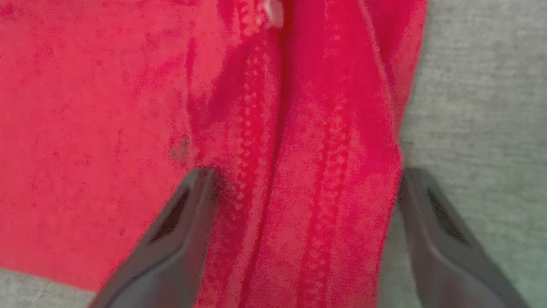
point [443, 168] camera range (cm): 10
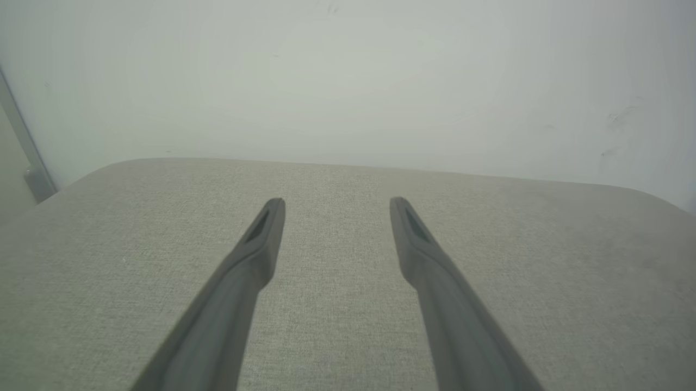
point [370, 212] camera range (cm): 35
